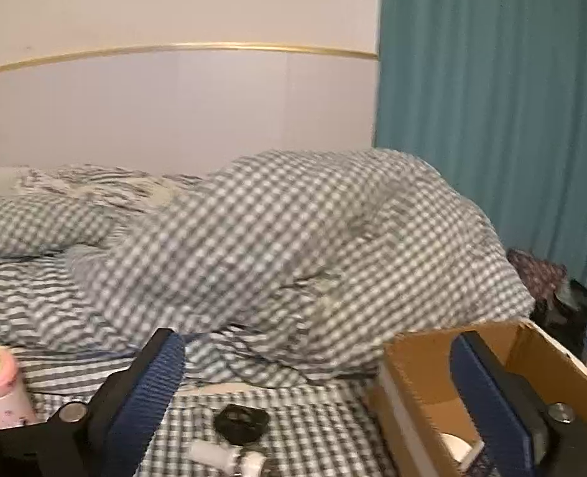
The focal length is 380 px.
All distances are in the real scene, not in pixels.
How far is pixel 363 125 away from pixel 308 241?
0.951m

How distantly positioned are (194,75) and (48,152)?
0.608 m

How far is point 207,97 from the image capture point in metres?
1.231

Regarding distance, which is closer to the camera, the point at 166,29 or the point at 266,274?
the point at 266,274

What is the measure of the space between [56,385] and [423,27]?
5.271 feet

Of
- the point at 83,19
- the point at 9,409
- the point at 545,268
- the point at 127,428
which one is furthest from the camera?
the point at 545,268

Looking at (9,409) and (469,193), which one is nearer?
(9,409)

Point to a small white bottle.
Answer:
(226, 458)

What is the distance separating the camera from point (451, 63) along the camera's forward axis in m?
1.376

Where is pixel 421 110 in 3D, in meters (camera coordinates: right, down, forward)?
(0.516, -0.521, 1.439)

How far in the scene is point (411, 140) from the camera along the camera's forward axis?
148.5 cm

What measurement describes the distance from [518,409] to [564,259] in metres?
2.457

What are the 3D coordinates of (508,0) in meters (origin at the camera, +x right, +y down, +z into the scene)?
(0.967, -1.089, 1.294)

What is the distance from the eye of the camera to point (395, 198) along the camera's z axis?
0.663 m

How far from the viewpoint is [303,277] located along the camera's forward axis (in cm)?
56.4

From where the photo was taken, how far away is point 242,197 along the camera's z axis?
53.0cm

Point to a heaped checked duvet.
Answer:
[238,253]

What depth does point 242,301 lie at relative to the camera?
0.539 metres

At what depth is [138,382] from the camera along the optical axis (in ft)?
0.297

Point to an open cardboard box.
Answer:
(412,433)
